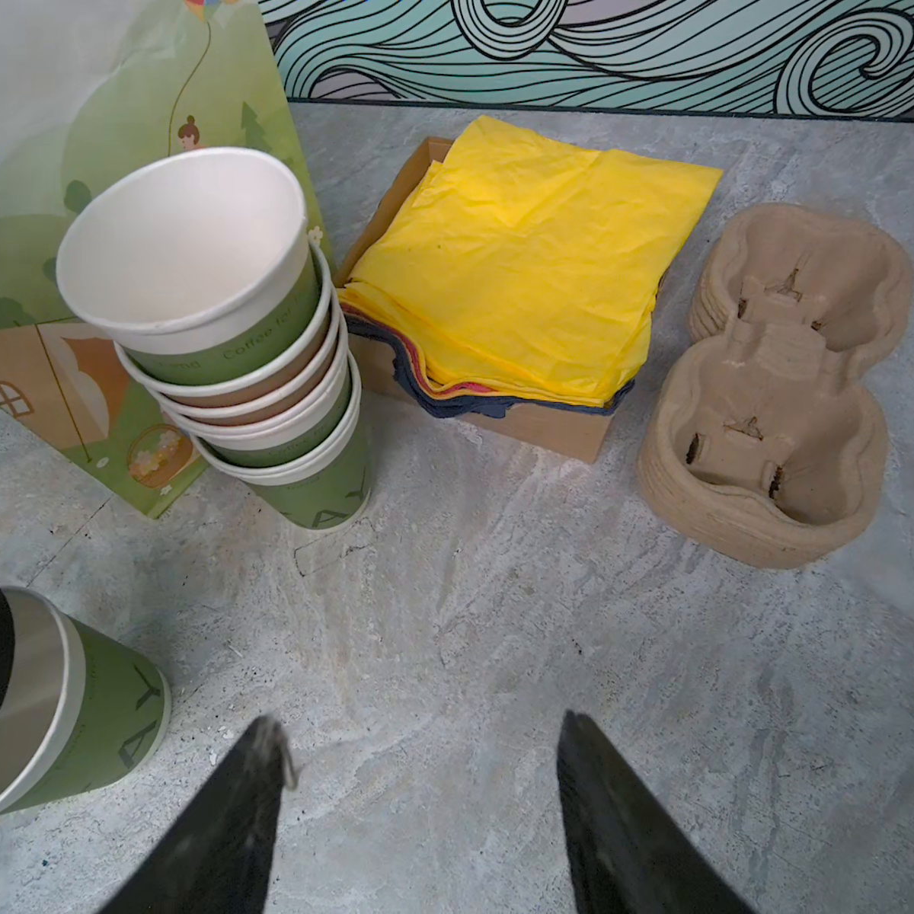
**Question:** State the distance between the gripper fingertips and the green paper cup at (x=107, y=712). Use inches.
**Answer:** 8.2

